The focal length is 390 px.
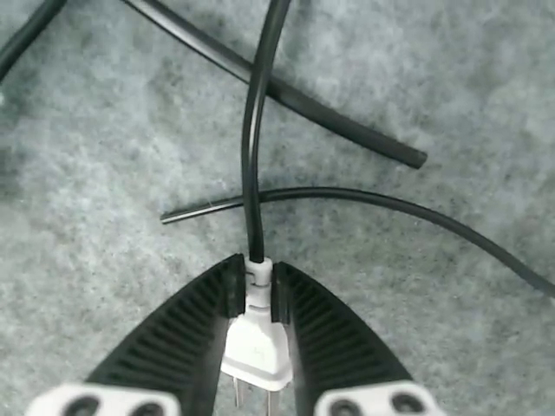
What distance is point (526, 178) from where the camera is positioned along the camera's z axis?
0.12m

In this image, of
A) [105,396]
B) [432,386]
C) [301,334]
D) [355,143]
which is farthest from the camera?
[432,386]

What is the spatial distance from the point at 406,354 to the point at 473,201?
59 millimetres

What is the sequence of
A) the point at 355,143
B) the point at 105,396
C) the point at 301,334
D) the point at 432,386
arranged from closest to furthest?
the point at 105,396 < the point at 301,334 < the point at 355,143 < the point at 432,386

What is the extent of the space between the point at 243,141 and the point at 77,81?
5.0 centimetres

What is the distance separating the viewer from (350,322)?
0.09 meters

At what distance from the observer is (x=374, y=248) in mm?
125

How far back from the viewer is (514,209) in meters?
0.12

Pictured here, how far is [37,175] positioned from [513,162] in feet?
0.46

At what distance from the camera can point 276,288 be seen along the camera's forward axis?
0.370ft

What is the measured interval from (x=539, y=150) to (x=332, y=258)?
6.9 centimetres

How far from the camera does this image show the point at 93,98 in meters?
0.11

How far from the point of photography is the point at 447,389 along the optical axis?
143 millimetres

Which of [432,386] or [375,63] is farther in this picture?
[432,386]

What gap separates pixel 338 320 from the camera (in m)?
0.10

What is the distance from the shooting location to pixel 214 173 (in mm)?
117

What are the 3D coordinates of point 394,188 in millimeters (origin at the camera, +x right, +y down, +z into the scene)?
(33, -6, 119)

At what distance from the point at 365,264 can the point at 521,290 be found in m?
0.05

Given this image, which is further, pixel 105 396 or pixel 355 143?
pixel 355 143

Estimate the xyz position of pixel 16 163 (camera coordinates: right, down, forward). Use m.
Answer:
(-0.079, -0.013, 0.115)

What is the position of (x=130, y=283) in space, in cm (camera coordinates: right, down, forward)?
(-5.1, 2.5, 12.8)

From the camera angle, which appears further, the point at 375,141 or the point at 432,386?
the point at 432,386

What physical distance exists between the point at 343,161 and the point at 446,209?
0.04 metres
